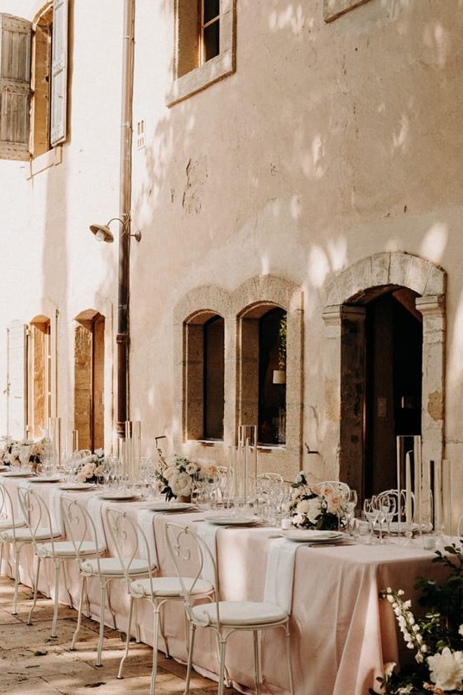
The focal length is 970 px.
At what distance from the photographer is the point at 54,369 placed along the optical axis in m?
12.7

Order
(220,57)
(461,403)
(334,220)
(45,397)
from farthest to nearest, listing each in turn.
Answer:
(45,397)
(220,57)
(334,220)
(461,403)

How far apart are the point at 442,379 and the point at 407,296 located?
157cm

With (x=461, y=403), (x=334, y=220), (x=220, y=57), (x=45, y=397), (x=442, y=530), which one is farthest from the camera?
(x=45, y=397)

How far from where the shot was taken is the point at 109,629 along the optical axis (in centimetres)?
595

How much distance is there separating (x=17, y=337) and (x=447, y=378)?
29.1ft

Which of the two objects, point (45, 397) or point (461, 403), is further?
point (45, 397)

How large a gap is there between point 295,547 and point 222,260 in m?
5.06

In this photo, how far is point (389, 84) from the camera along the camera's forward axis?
7051 millimetres

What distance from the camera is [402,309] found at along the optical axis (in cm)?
836

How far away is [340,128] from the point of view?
297 inches

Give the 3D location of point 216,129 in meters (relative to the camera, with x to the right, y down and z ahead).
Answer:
(-0.14, -2.04, 9.18)

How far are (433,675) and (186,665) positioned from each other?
1830 millimetres

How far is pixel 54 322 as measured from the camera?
12707 millimetres

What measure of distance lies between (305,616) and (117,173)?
25.4ft

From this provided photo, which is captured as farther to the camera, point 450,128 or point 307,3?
point 307,3

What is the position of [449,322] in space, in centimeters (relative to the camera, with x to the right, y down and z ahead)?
(142, -16, 639)

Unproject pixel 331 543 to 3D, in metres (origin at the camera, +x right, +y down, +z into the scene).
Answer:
(0.45, 0.88, 4.36)

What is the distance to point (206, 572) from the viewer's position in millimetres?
4858

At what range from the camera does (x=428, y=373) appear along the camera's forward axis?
21.5ft

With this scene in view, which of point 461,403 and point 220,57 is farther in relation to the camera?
point 220,57

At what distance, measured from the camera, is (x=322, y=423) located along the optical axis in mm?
7602

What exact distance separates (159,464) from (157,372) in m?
3.85
